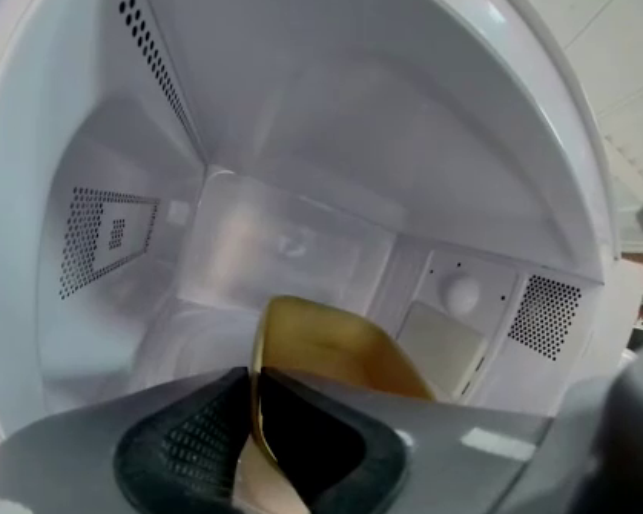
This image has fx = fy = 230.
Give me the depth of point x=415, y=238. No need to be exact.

31 cm

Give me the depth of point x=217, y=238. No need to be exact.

28 cm

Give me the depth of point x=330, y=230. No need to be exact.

32 cm

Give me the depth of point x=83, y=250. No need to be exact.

8 cm

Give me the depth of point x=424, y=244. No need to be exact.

30 cm

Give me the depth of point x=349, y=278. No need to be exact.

34 cm

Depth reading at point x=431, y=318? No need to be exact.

26 cm

